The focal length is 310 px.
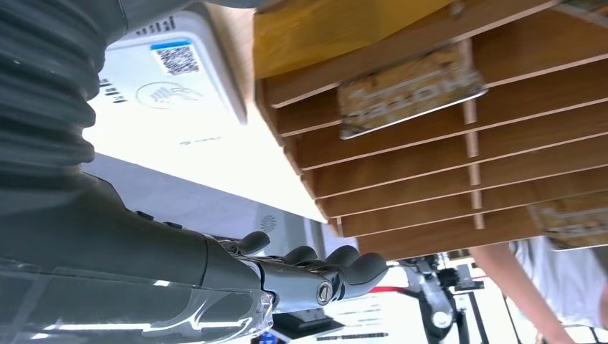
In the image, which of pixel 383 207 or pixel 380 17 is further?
pixel 383 207

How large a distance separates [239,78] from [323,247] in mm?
1912

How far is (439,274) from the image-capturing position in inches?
73.46

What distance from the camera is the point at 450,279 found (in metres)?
1.88

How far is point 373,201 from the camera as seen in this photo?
22.1 centimetres

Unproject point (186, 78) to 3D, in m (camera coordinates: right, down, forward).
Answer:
(-0.078, -0.065, 0.206)

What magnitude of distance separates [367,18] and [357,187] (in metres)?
0.10

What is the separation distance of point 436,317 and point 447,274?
312 mm

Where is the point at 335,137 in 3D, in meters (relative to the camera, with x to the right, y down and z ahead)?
(0.020, -0.024, 0.196)

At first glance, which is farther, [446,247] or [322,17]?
[446,247]

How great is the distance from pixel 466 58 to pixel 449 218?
0.13m

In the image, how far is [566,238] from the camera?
0.19 m

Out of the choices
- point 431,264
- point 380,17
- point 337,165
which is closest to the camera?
point 380,17

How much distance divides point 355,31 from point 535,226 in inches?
7.19

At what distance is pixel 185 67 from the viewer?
196mm

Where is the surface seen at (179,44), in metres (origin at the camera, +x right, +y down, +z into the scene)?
(-0.072, -0.077, 0.179)

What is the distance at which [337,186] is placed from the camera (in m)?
0.21

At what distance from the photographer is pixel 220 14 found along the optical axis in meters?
0.19

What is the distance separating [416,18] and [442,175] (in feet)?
0.35

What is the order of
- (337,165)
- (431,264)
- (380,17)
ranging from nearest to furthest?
(380,17)
(337,165)
(431,264)

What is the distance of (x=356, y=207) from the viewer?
8.83 inches

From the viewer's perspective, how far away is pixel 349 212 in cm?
22.5
